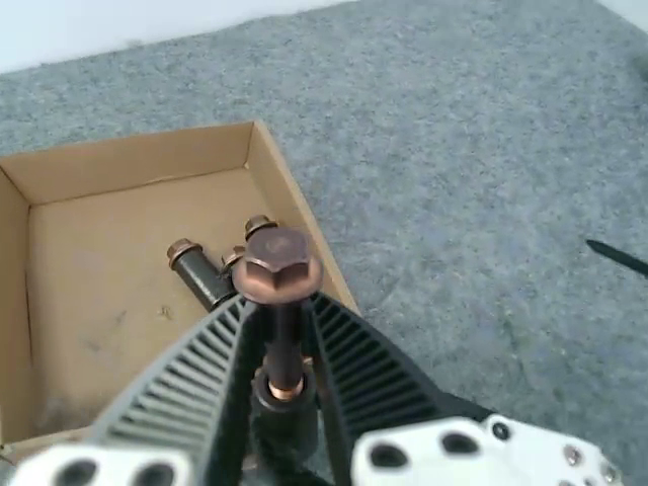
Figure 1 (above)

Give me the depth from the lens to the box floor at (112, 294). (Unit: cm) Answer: Roughly 23.9 cm.
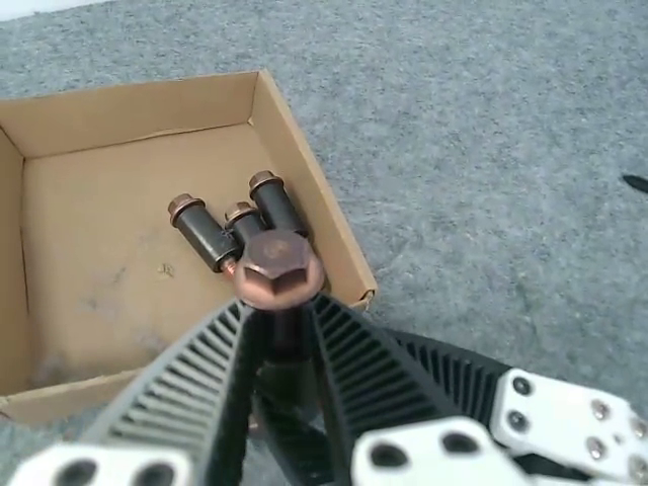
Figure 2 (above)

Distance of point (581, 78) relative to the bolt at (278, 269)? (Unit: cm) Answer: ~30.7 cm
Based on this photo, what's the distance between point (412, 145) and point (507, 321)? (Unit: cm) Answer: Roughly 11.5 cm in a straight line.
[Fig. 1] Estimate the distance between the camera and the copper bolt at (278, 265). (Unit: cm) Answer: The copper bolt at (278, 265) sits about 10.1 cm away.
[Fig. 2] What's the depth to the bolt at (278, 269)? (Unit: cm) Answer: I'd estimate 10.4 cm.
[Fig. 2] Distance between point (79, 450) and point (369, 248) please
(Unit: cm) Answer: Estimated: 18.0 cm.
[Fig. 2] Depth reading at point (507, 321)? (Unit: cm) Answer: It's about 22.2 cm away.
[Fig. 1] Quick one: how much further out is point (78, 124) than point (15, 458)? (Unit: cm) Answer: 13.6 cm farther.
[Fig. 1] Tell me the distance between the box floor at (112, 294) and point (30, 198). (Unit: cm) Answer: They're about 7.7 cm apart.
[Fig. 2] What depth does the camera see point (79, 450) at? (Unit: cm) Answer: Point (79, 450) sits about 7.1 cm away.
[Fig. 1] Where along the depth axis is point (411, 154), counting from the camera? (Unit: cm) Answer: Maybe 30.7 cm.
